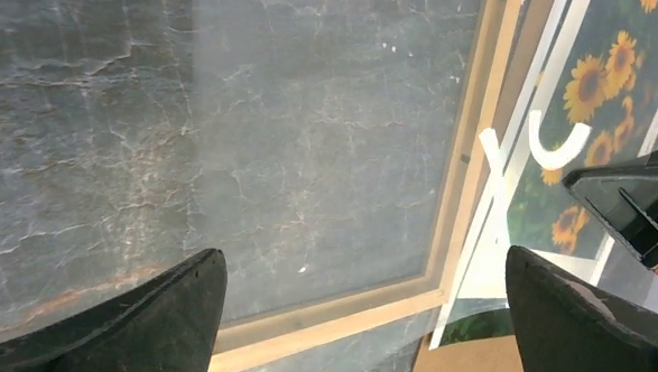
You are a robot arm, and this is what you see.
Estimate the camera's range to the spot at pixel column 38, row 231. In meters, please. It's 0.189 meters away.
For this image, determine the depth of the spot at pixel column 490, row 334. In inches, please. The camera is 17.3 inches from the spot at pixel column 490, row 334.
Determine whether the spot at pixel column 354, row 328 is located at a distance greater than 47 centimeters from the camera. no
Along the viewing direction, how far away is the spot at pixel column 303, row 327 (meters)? 0.272 meters.
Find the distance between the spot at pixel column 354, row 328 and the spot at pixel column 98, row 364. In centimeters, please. Best guess: 23.0 centimeters.
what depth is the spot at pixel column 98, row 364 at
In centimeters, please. About 8.1 centimeters.
